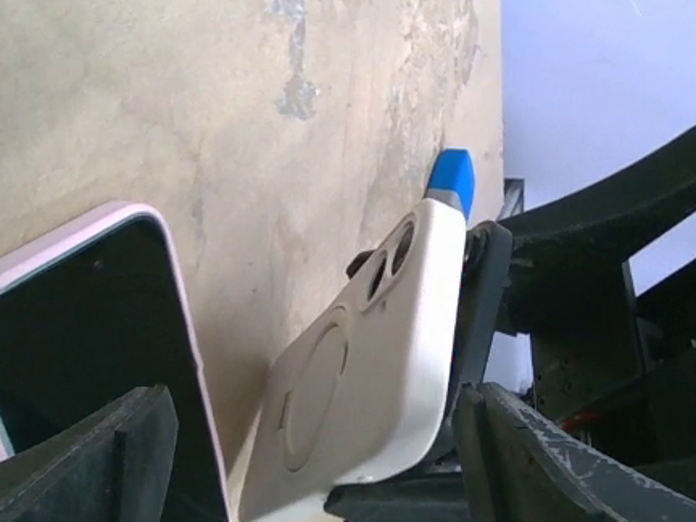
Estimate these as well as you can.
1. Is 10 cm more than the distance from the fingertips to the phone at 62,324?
Yes.
